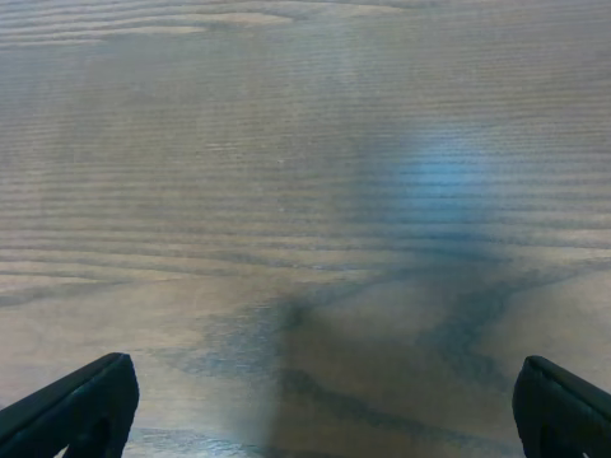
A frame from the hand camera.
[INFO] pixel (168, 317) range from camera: 7.9 in
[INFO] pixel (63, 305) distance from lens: 8.3 in
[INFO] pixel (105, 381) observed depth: 3.4 in
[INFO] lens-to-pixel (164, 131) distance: 9.9 in
